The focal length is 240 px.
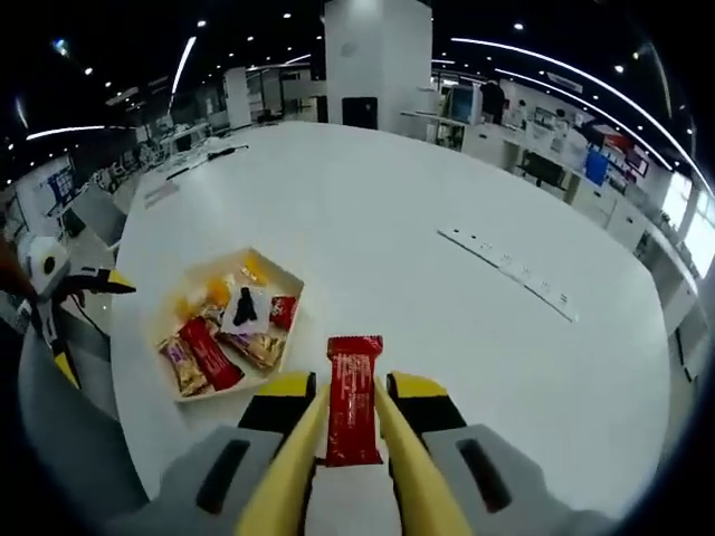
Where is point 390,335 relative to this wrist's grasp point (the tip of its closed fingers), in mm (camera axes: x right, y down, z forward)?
(30, 16, 126)

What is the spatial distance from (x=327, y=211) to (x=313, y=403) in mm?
403

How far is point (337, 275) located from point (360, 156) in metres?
0.541

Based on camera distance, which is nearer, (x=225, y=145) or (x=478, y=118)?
(x=225, y=145)

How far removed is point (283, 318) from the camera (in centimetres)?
24.8

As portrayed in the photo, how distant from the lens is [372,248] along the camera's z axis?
1.186 ft

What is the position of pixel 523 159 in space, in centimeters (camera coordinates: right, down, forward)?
(218.3, -144.4, 219.1)

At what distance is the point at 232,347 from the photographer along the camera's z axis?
0.230 meters

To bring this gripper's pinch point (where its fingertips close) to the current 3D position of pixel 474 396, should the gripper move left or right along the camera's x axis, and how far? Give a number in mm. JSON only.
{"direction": "right", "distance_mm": 112}

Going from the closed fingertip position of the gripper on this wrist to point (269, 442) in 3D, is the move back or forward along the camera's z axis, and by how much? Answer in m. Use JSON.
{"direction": "back", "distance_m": 0.075}

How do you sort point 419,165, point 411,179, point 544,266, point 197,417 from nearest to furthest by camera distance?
1. point 197,417
2. point 544,266
3. point 411,179
4. point 419,165

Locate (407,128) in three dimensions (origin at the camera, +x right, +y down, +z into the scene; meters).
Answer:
(0.691, -1.835, 2.586)

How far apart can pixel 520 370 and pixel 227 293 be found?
371 millimetres

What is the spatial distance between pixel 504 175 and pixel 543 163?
2.446 meters

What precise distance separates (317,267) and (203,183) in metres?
0.601

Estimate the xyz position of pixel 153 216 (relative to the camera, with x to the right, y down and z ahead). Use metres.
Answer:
(-0.594, -0.165, 0.499)

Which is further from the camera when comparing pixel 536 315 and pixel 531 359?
pixel 536 315

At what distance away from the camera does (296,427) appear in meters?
0.063

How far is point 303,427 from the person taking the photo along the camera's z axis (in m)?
0.064

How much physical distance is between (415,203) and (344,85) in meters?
2.950

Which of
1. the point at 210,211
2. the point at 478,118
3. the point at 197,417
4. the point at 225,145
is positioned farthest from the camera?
the point at 478,118

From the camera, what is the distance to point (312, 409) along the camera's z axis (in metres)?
0.075

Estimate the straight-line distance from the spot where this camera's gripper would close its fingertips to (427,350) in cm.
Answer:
13.4

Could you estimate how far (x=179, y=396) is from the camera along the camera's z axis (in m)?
0.159

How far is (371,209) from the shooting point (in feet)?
1.475

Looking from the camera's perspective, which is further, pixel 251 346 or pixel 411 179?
pixel 411 179

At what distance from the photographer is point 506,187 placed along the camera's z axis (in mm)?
583
